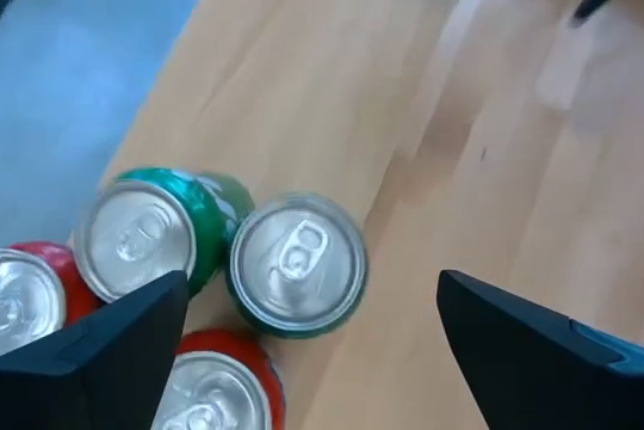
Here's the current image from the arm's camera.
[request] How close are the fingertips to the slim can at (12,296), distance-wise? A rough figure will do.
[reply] 13 cm
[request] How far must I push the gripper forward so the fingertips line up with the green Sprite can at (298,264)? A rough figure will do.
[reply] 4 cm
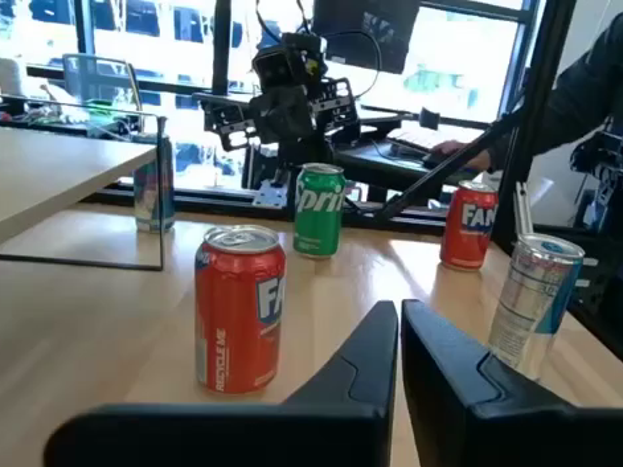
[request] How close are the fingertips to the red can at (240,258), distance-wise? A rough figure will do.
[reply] 20 cm
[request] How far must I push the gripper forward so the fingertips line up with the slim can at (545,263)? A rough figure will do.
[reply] 21 cm
